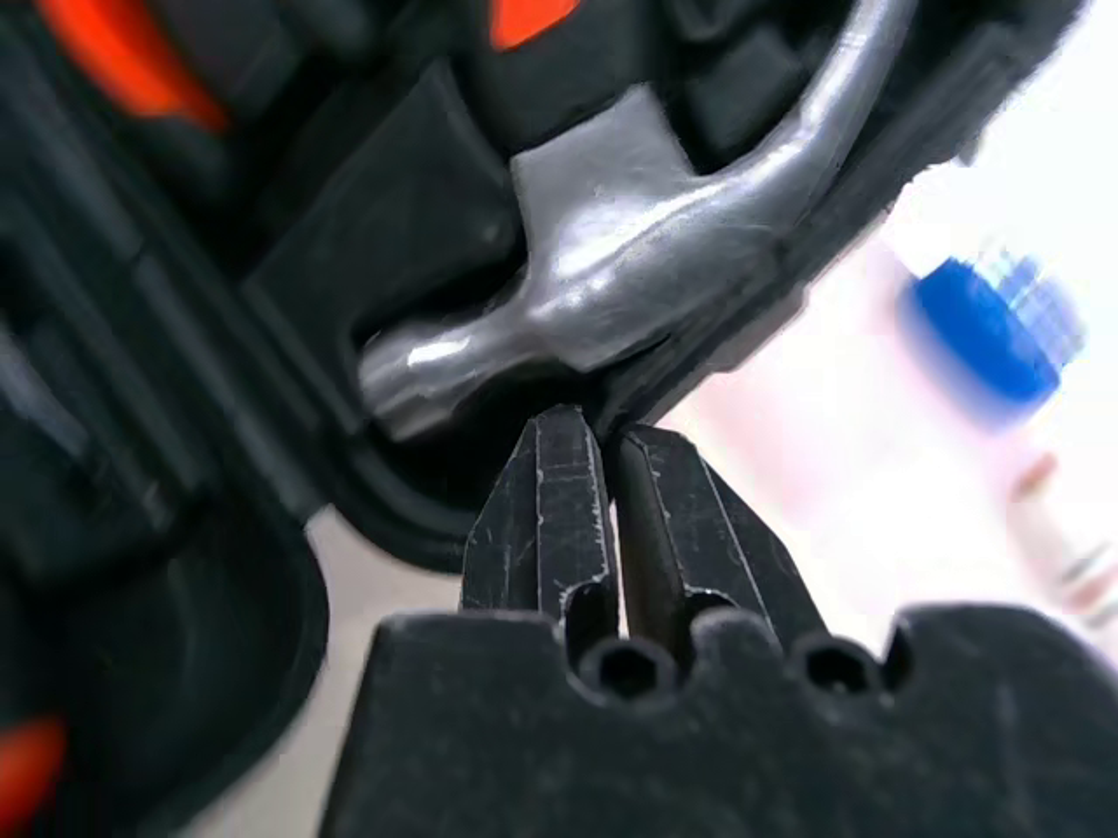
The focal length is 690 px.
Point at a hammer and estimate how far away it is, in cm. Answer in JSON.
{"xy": [594, 278], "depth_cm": 10.5}
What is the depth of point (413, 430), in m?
0.130
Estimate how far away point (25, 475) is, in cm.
11.5
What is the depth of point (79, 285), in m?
0.126
